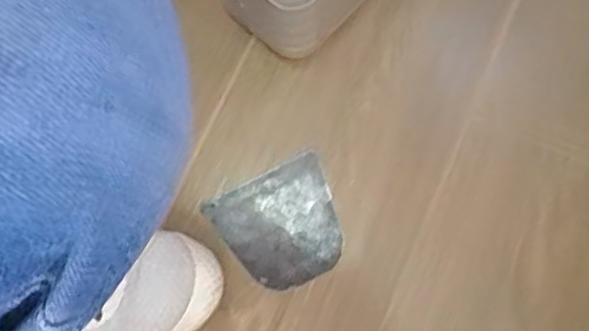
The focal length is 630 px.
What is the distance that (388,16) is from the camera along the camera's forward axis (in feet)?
1.825

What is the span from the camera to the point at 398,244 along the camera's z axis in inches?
20.75

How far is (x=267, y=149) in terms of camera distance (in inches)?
21.24

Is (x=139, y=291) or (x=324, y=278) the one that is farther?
(x=324, y=278)

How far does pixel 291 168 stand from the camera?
534 millimetres

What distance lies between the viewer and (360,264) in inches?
20.62

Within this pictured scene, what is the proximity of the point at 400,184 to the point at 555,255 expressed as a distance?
0.455 ft

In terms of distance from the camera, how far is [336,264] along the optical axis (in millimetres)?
517

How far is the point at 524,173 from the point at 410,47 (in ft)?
0.485

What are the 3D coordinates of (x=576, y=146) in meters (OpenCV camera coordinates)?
(0.246, -0.017, 0.547)

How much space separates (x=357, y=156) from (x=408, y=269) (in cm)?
10.4

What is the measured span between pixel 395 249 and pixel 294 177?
10.5 centimetres

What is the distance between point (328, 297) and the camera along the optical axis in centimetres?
51.8

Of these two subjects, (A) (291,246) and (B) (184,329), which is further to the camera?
(A) (291,246)

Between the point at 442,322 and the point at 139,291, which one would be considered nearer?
the point at 139,291

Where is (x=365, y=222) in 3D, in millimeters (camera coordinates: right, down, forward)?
(61, 48, 531)

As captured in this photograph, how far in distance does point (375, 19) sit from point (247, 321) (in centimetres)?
28.1

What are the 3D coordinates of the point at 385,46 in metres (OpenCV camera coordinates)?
(0.080, -0.105, 0.555)

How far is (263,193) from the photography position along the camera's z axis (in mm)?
531

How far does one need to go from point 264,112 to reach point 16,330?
413mm

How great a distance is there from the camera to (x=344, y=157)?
53.9cm
